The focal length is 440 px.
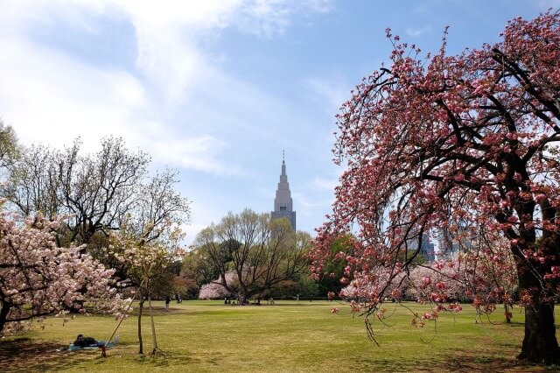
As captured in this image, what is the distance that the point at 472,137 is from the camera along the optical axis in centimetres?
1245

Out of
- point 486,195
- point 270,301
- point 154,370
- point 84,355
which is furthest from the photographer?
point 270,301

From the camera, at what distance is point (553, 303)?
1206 cm

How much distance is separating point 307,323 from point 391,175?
20.2 m

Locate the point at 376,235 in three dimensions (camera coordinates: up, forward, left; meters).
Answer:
(-1.17, 10.62, -2.34)

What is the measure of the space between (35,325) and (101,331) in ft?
14.1

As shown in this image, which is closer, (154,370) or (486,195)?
(486,195)

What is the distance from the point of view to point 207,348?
1709 centimetres

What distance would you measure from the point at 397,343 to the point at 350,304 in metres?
8.49

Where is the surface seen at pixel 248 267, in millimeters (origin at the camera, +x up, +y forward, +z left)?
(-13440, 72875, 5158)

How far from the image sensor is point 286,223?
73062 millimetres

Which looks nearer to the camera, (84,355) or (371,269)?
(371,269)

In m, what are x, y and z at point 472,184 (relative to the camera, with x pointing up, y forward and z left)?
(0.05, 10.49, -4.59)

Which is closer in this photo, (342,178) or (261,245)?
(342,178)

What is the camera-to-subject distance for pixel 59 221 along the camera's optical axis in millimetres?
16453

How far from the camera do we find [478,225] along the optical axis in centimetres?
1045

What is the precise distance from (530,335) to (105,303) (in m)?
15.8

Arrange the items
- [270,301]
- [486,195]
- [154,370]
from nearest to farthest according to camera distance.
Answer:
1. [486,195]
2. [154,370]
3. [270,301]

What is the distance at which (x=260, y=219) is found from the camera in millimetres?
71812

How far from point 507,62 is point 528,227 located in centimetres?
608

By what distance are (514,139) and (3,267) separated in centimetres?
1535

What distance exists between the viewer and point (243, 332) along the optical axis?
23188 millimetres

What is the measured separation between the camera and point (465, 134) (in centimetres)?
1258
